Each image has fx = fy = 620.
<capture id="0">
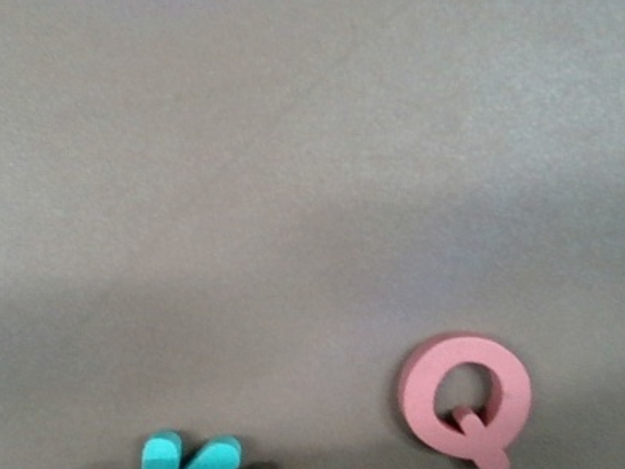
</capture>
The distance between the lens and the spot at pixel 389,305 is 16.5 centimetres.
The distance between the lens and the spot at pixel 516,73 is 16.7 centimetres.
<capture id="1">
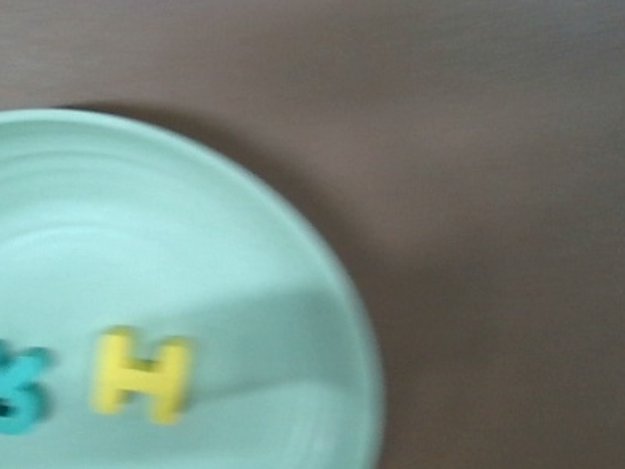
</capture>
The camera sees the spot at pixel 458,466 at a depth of 24.3 centimetres.
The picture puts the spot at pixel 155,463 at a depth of 22.6 centimetres.
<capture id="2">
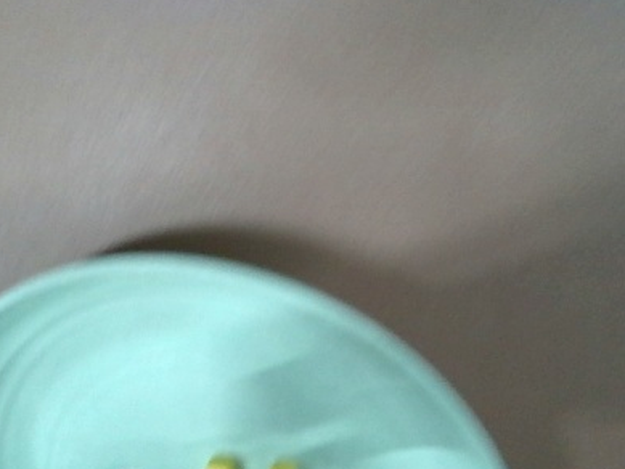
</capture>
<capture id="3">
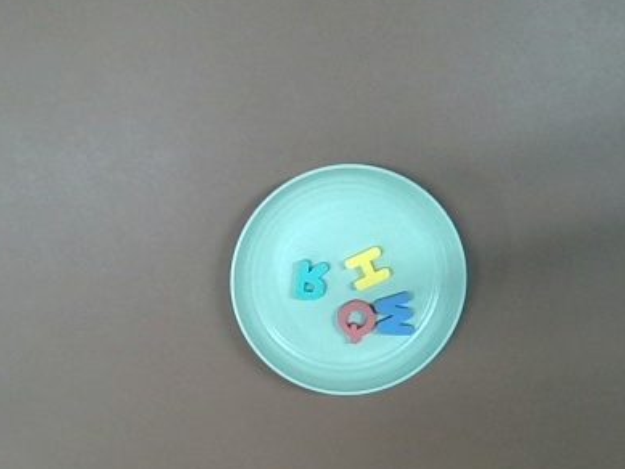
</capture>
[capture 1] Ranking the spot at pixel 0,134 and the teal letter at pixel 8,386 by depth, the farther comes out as the teal letter at pixel 8,386.
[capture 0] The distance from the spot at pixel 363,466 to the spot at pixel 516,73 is 10.9 centimetres.
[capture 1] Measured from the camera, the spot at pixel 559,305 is 22.9 centimetres away.
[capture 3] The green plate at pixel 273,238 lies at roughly 55.2 centimetres from the camera.
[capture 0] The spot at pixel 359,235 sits 16.4 centimetres from the camera.
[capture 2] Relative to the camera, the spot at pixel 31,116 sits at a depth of 18.2 centimetres.
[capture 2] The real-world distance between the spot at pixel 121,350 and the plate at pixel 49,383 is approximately 3.1 centimetres.
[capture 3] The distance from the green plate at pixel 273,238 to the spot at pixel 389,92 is 15.8 centimetres.
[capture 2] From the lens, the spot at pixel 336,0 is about 16.6 centimetres away.
